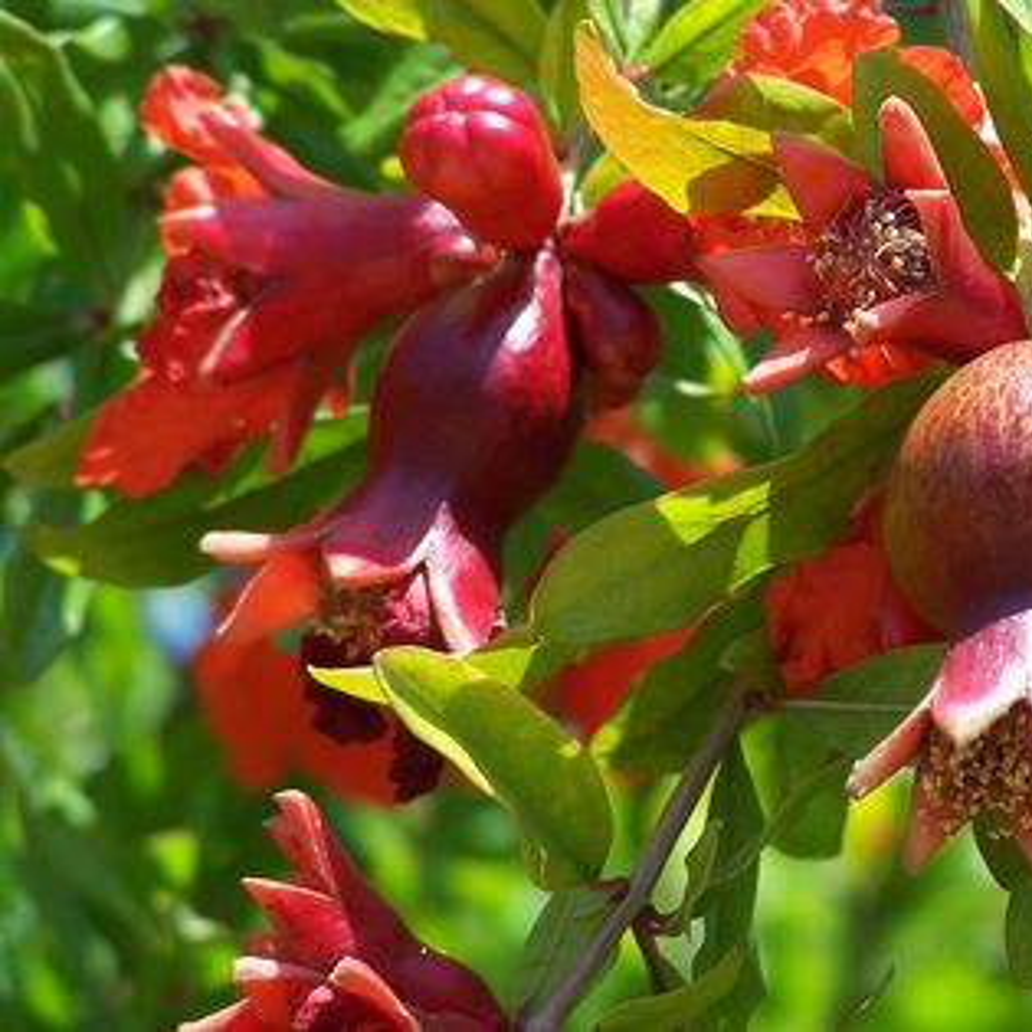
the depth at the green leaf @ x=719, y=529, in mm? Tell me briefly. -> 511 mm, roughly.
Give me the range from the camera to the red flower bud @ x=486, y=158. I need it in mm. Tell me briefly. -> Maybe 535 mm.
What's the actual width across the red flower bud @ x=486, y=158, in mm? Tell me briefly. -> 15 mm, roughly.
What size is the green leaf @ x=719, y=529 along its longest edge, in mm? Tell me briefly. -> Best guess, 51 mm.
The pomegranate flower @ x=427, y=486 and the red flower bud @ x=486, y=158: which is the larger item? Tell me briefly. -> In real life, the pomegranate flower.
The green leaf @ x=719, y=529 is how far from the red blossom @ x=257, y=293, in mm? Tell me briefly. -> Best guess: 81 mm.
